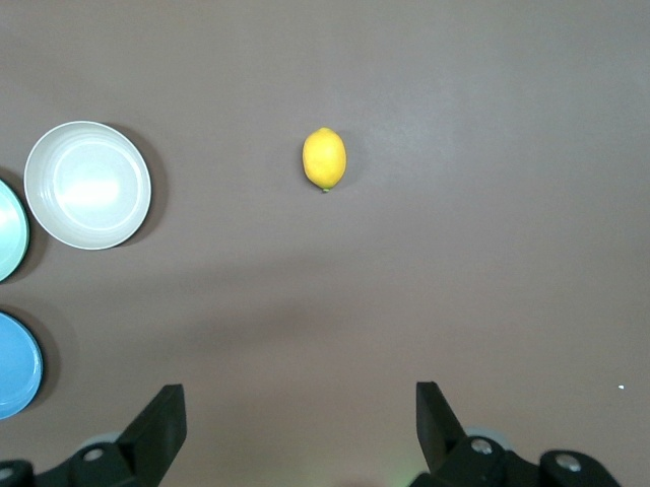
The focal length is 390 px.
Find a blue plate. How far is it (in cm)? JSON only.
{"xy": [21, 362], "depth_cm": 65.5}
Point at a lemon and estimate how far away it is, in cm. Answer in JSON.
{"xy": [323, 149], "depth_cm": 55.3}
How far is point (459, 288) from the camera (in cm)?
63.6
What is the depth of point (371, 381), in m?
0.66
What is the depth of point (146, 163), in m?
0.62
